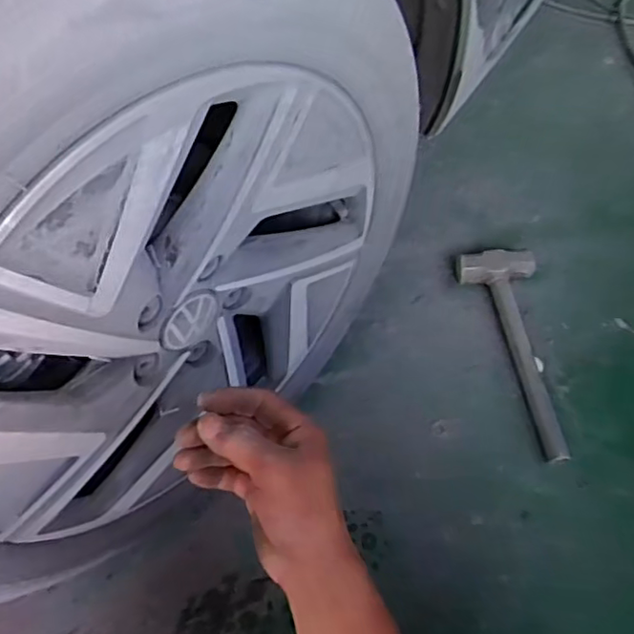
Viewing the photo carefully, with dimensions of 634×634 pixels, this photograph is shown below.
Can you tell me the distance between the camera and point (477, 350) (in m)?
0.876

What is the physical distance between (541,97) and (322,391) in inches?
32.10

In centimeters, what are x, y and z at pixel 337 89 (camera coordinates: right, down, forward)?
(1.6, -17.9, 48.7)

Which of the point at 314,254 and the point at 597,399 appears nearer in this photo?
the point at 314,254

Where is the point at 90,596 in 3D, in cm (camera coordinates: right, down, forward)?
(-26.7, 32.9, 73.1)

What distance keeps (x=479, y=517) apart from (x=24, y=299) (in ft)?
1.919

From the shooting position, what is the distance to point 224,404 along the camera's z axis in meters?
0.437

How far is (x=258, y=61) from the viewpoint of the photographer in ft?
1.359

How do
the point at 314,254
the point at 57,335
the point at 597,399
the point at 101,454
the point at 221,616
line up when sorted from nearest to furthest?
1. the point at 57,335
2. the point at 101,454
3. the point at 314,254
4. the point at 221,616
5. the point at 597,399

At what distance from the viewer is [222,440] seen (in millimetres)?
394

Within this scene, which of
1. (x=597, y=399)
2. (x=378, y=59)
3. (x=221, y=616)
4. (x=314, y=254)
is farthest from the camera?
(x=597, y=399)

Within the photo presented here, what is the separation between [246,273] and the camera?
0.588m

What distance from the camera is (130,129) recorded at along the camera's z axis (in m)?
0.364

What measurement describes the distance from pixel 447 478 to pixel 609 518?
22.7cm

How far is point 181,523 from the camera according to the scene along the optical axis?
778 millimetres

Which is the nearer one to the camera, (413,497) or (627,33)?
(413,497)

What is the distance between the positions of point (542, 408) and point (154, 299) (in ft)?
1.768

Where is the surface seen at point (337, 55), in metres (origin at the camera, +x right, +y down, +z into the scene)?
(0.015, -0.194, 0.462)

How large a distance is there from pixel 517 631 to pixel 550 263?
50.4 centimetres

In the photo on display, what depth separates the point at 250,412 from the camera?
17.15 inches

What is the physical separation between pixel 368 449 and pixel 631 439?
1.157ft

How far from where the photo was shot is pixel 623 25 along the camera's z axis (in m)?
1.160

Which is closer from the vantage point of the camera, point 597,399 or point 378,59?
point 378,59
